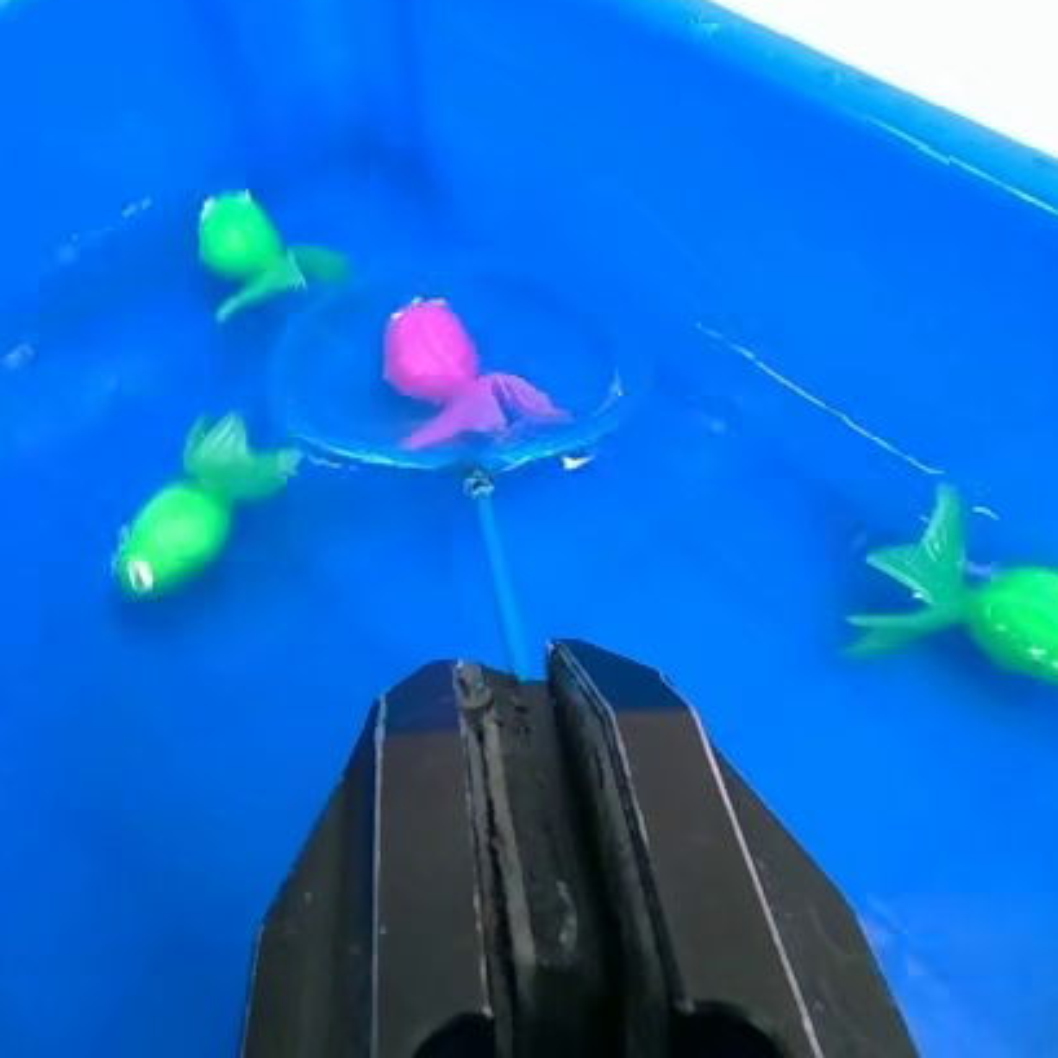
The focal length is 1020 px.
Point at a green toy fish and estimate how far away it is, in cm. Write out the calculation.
Pixel: (241, 247)
Endpoints: (247, 193), (281, 290)
Span in the image = √((281 − 247)² + (290 − 193)²) = 103 px
Real span ≈ 2.2 cm
Depth = focal length × real span ÷ span in the image = 1020 × 2.2 ÷ 103 = 21.8 cm
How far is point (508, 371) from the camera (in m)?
0.190
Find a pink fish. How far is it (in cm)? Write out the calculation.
Pixel: (433, 363)
Endpoints: (454, 315), (484, 433)
Span in the image = √((484 − 454)² + (433 − 315)²) = 122 px
Real span ≈ 2.3 cm
Depth = focal length × real span ÷ span in the image = 1020 × 2.3 ÷ 122 = 19.2 cm
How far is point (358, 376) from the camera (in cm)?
19.5
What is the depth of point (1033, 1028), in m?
0.129
